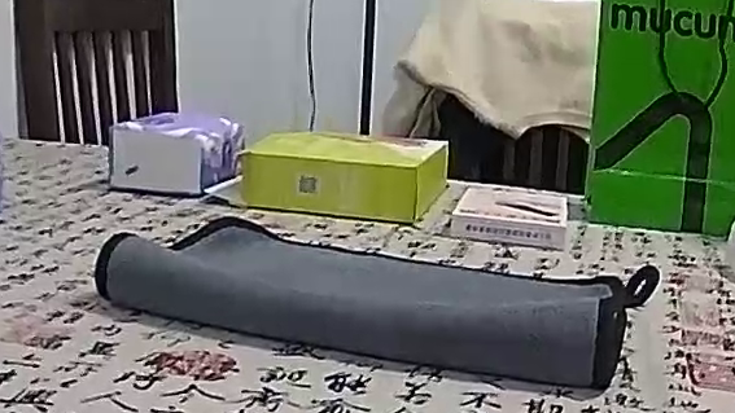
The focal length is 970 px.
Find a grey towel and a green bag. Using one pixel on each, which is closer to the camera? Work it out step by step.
Grey towel: at (233, 275), depth ≈ 53.6 cm
Green bag: at (687, 23), depth ≈ 82.4 cm
Compare the depths: 53.6 < 82.4
Closer: grey towel
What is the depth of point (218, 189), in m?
0.929
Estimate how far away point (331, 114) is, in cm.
226.4
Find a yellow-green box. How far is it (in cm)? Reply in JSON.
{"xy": [341, 175], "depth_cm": 85.2}
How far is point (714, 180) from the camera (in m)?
0.845
